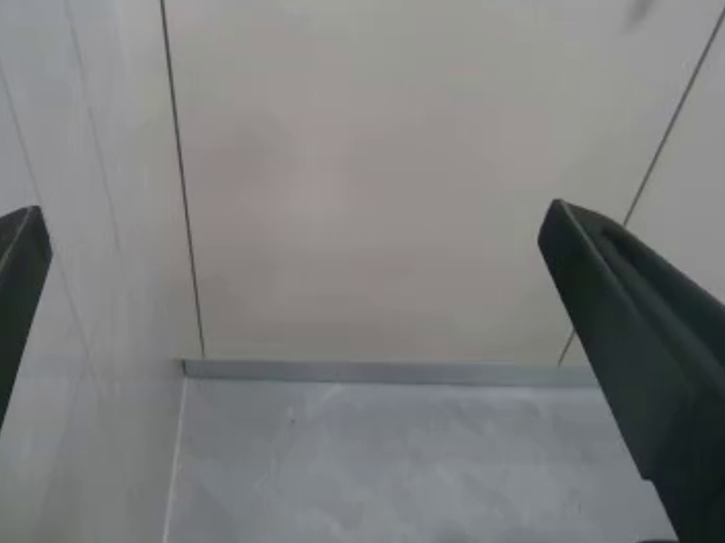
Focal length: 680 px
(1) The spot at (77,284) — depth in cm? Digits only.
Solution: 35.3
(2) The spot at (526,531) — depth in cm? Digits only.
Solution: 76.5
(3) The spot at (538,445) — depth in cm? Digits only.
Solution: 84.1
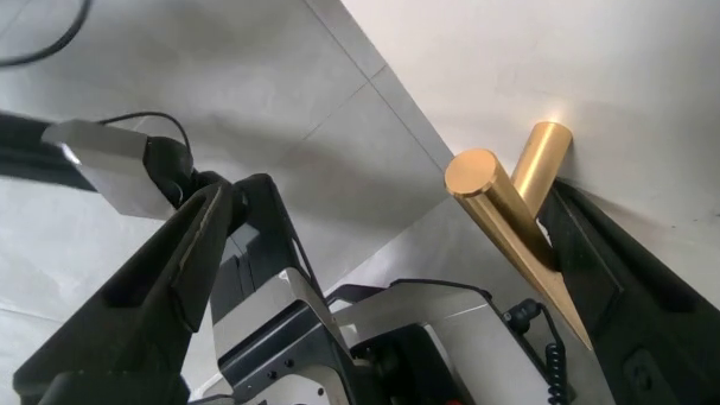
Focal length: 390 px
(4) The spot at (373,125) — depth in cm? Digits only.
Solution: 73.2
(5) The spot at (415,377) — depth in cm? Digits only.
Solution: 54.8
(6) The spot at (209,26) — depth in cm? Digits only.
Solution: 54.5
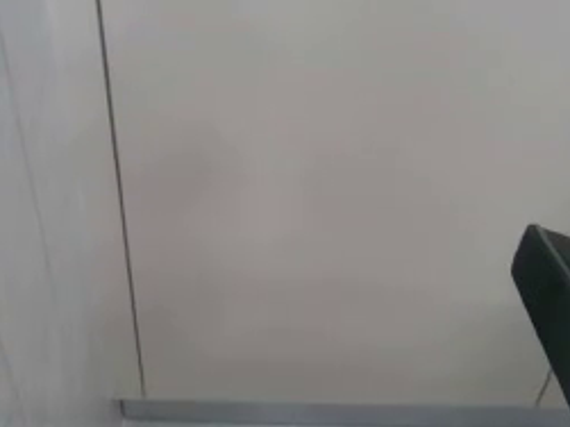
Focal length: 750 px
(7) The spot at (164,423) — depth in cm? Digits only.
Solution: 82.5
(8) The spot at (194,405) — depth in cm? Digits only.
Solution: 81.0
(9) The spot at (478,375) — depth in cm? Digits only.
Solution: 73.0
